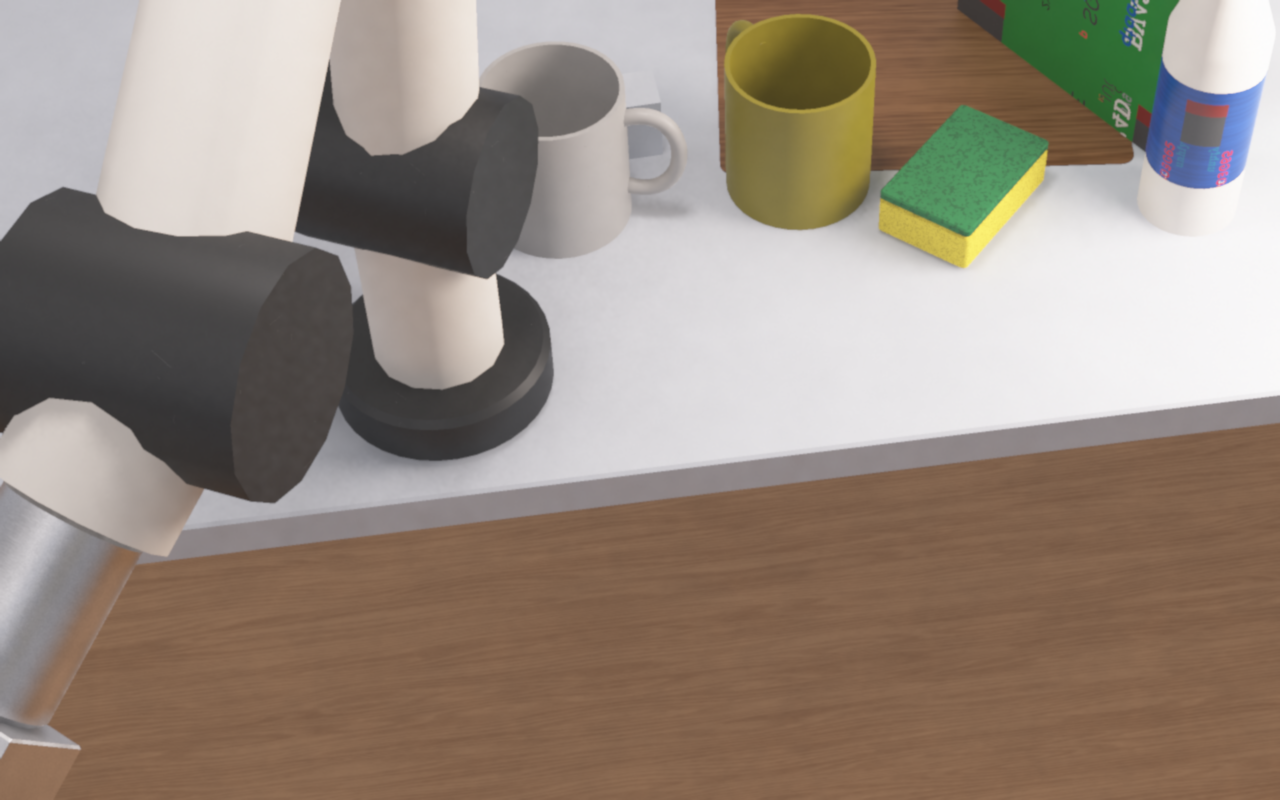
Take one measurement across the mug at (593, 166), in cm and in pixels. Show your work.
Actual span ≈ 12.4 cm
Endpoints: (567, 42), (610, 241)
Span in pixels = √((610 - 567)² + (241 - 42)²) = 204 px
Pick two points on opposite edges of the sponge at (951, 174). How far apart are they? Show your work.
Actual span ≈ 6.9 cm
Endpoints: (921, 148), (1006, 222)
Span in pixels = √((1006 - 921)² + (222 - 148)²) = 113 px
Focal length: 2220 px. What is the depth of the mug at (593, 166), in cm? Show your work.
Depth = focal length × actual span / span in pixels = 2220 × 12.4 / 204 = 134.9 cm
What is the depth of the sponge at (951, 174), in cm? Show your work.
Depth = focal length × actual span / span in pixels = 2220 × 6.9 / 113 = 135.6 cm
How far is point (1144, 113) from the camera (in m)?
1.387
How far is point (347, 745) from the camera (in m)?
2.071
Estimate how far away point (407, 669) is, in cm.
212.4
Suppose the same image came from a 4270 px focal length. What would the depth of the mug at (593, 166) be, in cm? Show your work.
Depth = focal length × actual span / span in pixels = 4270 × 12.4 / 204 = 259.5 cm
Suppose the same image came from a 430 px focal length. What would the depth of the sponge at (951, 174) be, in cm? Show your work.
Depth = focal length × actual span / span in pixels = 430 × 6.9 / 113 = 26.3 cm
